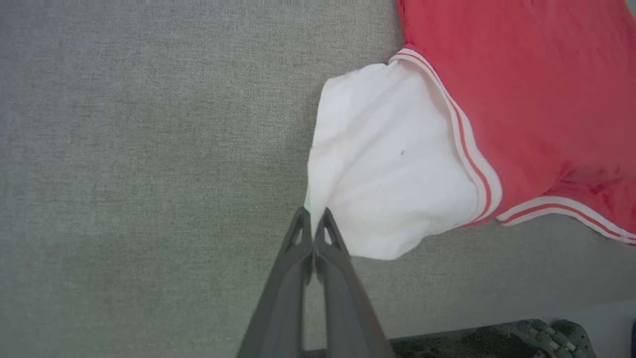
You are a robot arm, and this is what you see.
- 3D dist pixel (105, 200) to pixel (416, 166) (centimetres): 17.6
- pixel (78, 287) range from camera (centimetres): 12.6
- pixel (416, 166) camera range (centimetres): 13.9
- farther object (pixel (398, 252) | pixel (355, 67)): pixel (355, 67)
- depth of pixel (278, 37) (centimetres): 15.5
